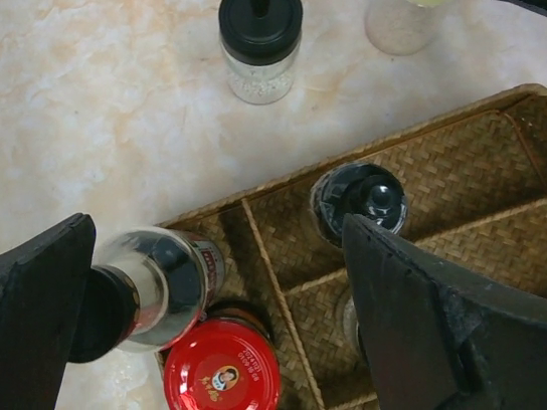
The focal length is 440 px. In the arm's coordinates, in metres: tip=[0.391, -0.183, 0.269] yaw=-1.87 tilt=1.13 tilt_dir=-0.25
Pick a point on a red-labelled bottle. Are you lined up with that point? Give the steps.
Red-labelled bottle: pixel (170, 279)
Spot straight below the gripper: (243, 260)
Gap right in the image ≈ -0.029 m
Gap up in the image ≈ -0.017 m
Image right, in the arm's axes = (cos(yaw), sin(yaw)) = (cos(-1.87), sin(-1.87)) = (-0.295, -0.956)
Image up, in the arm's axes = (-sin(yaw), cos(yaw)) = (0.956, -0.295)
Move = gap right × image right + gap up × image up = -0.029 × (-0.295, -0.956) + (-0.017) × (0.956, -0.295) = (-0.008, 0.033) m
New position = tip + move = (0.391, -0.183) + (-0.008, 0.033) = (0.383, -0.150) m
Length of the move = √((-0.008)² + 0.033²) = 0.034 m
Lined up (within 0.02 m)? 0.034 ≥ 0.02, so no
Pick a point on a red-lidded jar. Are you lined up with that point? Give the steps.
Red-lidded jar: pixel (222, 367)
Spot straight below the gripper: (243, 260)
Gap right in the image ≈ -0.008 m
Gap up in the image ≈ -0.065 m
Image right, in the arm's axes = (cos(yaw), sin(yaw)) = (cos(-1.87), sin(-1.87)) = (-0.295, -0.956)
Image up, in the arm's axes = (-sin(yaw), cos(yaw)) = (0.956, -0.295)
Move = gap right × image right + gap up × image up = -0.008 × (-0.295, -0.956) + (-0.065) × (0.956, -0.295) = (-0.060, 0.027) m
New position = tip + move = (0.391, -0.183) + (-0.060, 0.027) = (0.331, -0.156) m
Length of the move = √((-0.060)² + 0.027²) = 0.066 m
Lined up (within 0.02 m)? 0.066 ≥ 0.02, so no
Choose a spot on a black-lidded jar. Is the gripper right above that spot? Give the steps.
Black-lidded jar: pixel (259, 23)
Spot straight below the gripper: (243, 260)
Gap right in the image ≈ 0.018 m
Gap up in the image ≈ 0.162 m
Image right, in the arm's axes = (cos(yaw), sin(yaw)) = (cos(-1.87), sin(-1.87)) = (-0.295, -0.956)
Image up, in the arm's axes = (-sin(yaw), cos(yaw)) = (0.956, -0.295)
Move = gap right × image right + gap up × image up = 0.018 × (-0.295, -0.956) + 0.162 × (0.956, -0.295) = (0.150, -0.065) m
New position = tip + move = (0.391, -0.183) + (0.150, -0.065) = (0.541, -0.248) m
Length of the move = √(0.150² + (-0.065)²) = 0.163 m
Lined up (within 0.02 m)? 0.163 ≥ 0.02, so no
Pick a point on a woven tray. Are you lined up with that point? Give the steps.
Woven tray: pixel (527, 159)
Spot straight below the gripper: (243, 260)
Gap right in the image ≈ 0.251 m
Gap up in the image ≈ 0.085 m
Image right, in the arm's axes = (cos(yaw), sin(yaw)) = (cos(-1.87), sin(-1.87)) = (-0.295, -0.956)
Image up, in the arm's axes = (-sin(yaw), cos(yaw)) = (0.956, -0.295)
Move = gap right × image right + gap up × image up = 0.251 × (-0.295, -0.956) + 0.085 × (0.956, -0.295) = (0.007, -0.265) m
New position = tip + move = (0.391, -0.183) + (0.007, -0.265) = (0.398, -0.448) m
Length of the move = √(0.007² + (-0.265)²) = 0.265 m
Lined up (within 0.02 m)? 0.265 ≥ 0.02, so no
